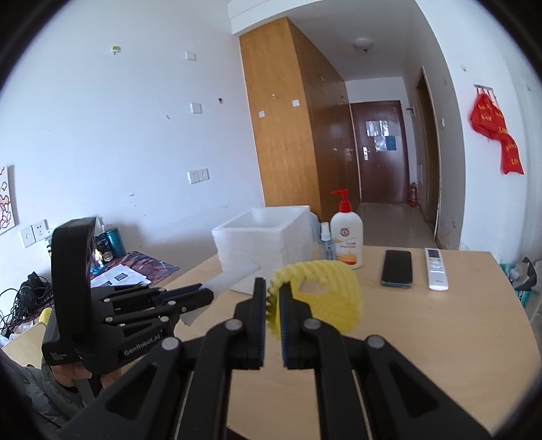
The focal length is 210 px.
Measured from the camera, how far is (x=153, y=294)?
18.2 centimetres

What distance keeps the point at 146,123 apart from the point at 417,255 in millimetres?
1497

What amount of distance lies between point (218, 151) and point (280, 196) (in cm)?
75.5

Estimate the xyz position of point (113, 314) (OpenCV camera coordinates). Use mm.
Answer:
(-139, 74, 132)

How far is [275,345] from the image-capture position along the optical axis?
0.316 metres

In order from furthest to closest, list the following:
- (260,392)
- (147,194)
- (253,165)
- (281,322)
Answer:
(253,165), (147,194), (260,392), (281,322)

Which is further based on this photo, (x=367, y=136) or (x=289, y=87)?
(x=367, y=136)

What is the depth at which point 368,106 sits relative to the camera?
318.9 cm

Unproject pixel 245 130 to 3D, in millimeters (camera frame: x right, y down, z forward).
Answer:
(-245, -949, 1804)

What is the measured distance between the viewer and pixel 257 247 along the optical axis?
1.333ft

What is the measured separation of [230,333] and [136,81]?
151.3cm

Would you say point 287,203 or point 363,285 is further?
point 287,203

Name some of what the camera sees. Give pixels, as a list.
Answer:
- yellow foam net sleeve [325,294]

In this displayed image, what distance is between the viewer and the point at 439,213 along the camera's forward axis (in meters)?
1.763

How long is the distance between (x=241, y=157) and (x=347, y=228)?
1541 mm

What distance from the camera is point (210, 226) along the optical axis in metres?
1.535

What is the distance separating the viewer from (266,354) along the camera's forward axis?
0.300m

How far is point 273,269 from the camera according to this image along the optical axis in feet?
1.341
